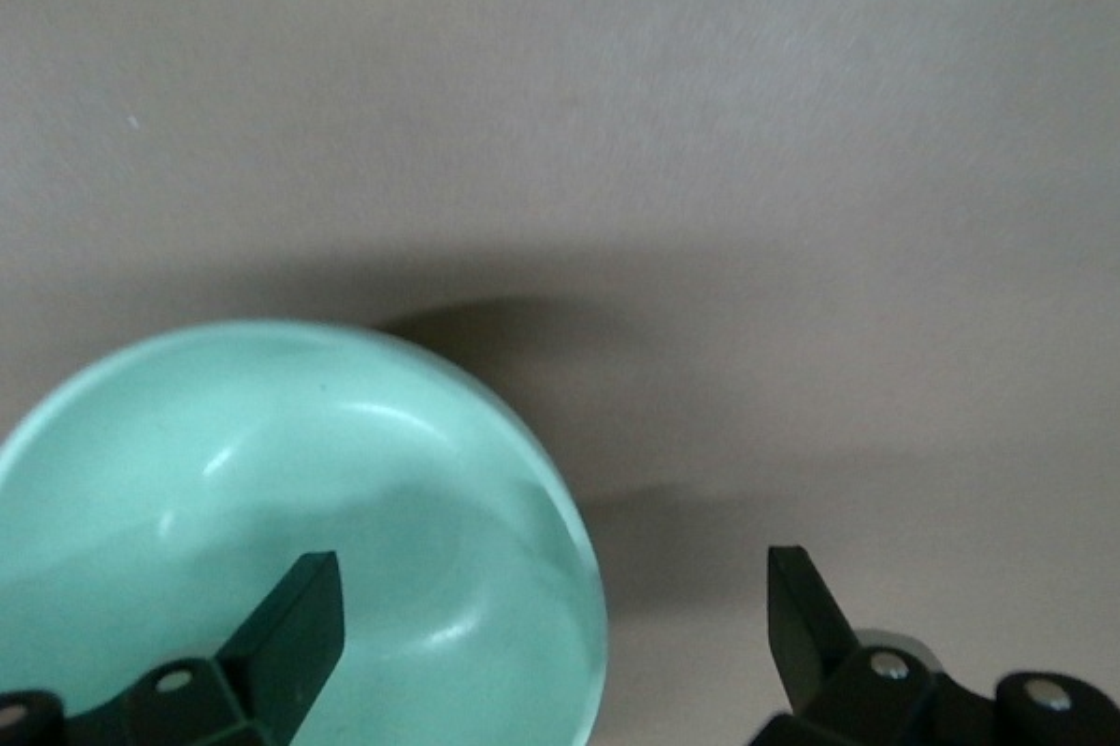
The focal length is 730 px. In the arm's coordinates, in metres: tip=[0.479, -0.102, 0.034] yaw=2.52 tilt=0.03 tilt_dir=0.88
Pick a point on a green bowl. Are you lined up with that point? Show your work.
Green bowl: at (281, 502)
Where the gripper would land: (558, 538)
Offset right in the picture: about -0.072 m
Offset up in the picture: about 0.005 m
Picture right, in the arm's axes = (cos(yaw), sin(yaw)) = (cos(2.52), sin(2.52)) = (-0.813, 0.582)
Picture up, in the arm's axes = (-sin(yaw), cos(yaw)) = (-0.582, -0.813)
Move = offset right * picture right + offset up * picture up = -0.072 * (-0.813, 0.582) + 0.005 * (-0.582, -0.813) = (0.056, -0.046) m
New position = tip + move = (0.479, -0.102) + (0.056, -0.046) = (0.535, -0.148) m
Length of the move = sqrt(0.056^2 + (-0.046)^2) = 0.072 m
Lined up (within 0.02 m)? 0.072 >= 0.02, so no
